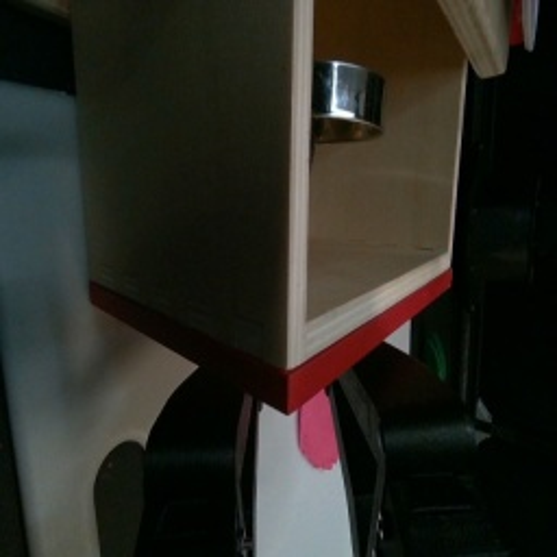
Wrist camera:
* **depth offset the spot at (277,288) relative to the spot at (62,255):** -4.1 cm.
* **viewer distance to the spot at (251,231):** 6.7 cm.
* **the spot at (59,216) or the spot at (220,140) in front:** The spot at (220,140).
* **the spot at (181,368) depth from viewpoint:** 14.1 cm.
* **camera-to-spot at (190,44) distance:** 7.2 cm.
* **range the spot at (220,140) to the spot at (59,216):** 6.6 cm.
